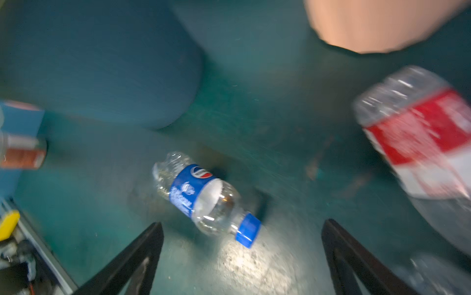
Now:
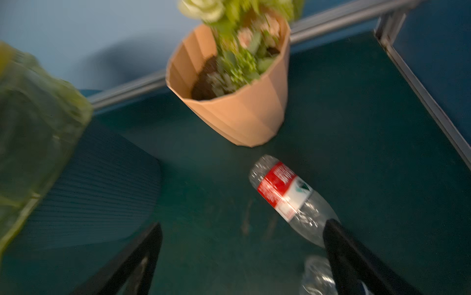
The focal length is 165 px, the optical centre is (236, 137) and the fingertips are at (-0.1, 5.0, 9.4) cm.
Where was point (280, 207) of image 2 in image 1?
[420, 171]
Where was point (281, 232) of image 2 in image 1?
[371, 197]
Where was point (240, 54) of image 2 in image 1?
out of view
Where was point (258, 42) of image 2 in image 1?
out of view
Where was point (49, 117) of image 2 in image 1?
out of view
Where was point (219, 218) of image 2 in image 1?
[273, 146]
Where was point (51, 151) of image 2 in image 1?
out of view
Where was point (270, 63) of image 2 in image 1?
out of view
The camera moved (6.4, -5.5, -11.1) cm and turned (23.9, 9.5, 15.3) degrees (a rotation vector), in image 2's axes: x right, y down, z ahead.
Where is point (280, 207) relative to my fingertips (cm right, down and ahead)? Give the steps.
In image 1: (420, 171)
Lens distortion: small
Without the rotation = (420, 171) rotated by (-23.9, -9.5, -15.3) degrees = (394, 192)
Parallax in x = 394 − 280 = 114 px
Pixels from centre = 394 − 236 = 158 px
Depth = (focal length × move right − pixels from centre × move ahead) / parallax = (165 × 6.4 − 158 × (-11.1)) / 114 = (1056 − (-1753.8)) / 114 = 2809.8 / 114 = 24.6 cm
Right of the camera ≈ 6.5 cm
Down from the camera ≈ 9.8 cm
Offset = (right, down, depth) − fingertips = (6.5, 9.8, 24.6) − (-0.1, 5.0, 9.4) = (6.6, 4.8, 15.2) cm
Would closing now pinch that exact spot? no
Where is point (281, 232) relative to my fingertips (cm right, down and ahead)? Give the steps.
In image 1: (371, 197)
Lens distortion: small
Without the rotation = (371, 197) rotated by (-23.9, -9.5, -15.3) degrees = (373, 235)
Parallax in x = 373 − 281 = 92 px
Pixels from centre = 373 − 236 = 137 px
Depth = (focal length × move right − pixels from centre × move ahead) / parallax = (165 × 6.4 − 137 × (-11.1)) / 92 = (1056 − (-1520.7)) / 92 = 2576.7 / 92 = 28.0 cm
Right of the camera ≈ 7.5 cm
Down from the camera ≈ 15.1 cm
Offset = (right, down, depth) − fingertips = (7.5, 15.1, 28.0) − (-0.1, 5.0, 9.4) = (7.6, 10.1, 18.6) cm
Would closing now pinch that exact spot? no
